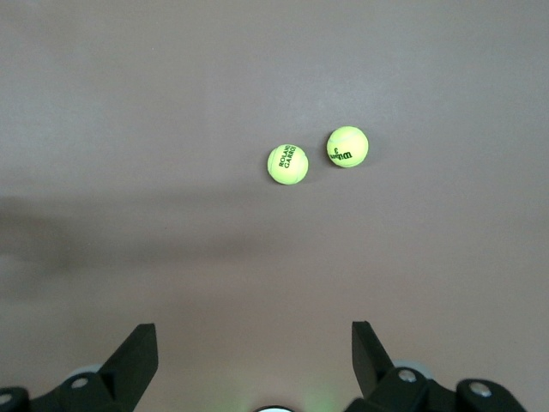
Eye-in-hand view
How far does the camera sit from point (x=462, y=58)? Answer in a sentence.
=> In camera coordinates, point (x=462, y=58) has a depth of 55.8 centimeters.
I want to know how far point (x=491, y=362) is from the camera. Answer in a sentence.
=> The camera is separated from point (x=491, y=362) by 66.9 centimeters.
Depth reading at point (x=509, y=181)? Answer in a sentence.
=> The scene depth at point (x=509, y=181) is 59.6 centimeters.
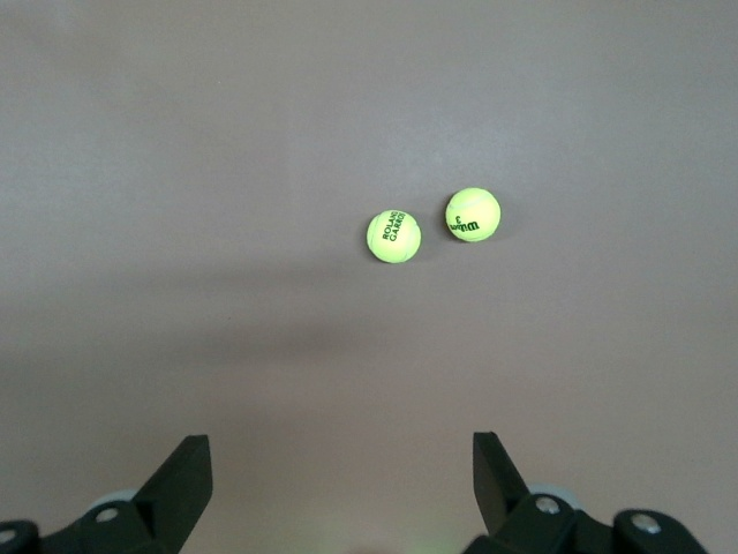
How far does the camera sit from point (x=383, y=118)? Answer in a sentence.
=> In camera coordinates, point (x=383, y=118) has a depth of 58.3 centimeters.
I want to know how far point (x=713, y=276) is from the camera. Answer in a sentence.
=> The camera is separated from point (x=713, y=276) by 60.9 centimeters.
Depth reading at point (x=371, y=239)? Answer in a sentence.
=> The scene depth at point (x=371, y=239) is 56.3 centimeters.
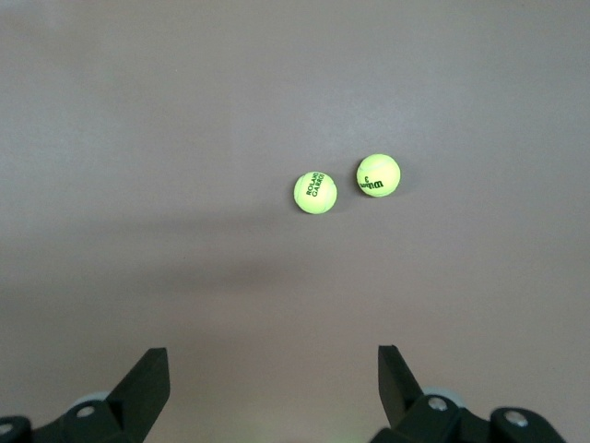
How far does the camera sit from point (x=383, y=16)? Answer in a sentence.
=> In camera coordinates, point (x=383, y=16) has a depth of 56.3 centimeters.
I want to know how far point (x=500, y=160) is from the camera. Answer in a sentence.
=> The camera is separated from point (x=500, y=160) by 59.5 centimeters.
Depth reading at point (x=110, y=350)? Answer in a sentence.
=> The scene depth at point (x=110, y=350) is 66.5 centimeters.
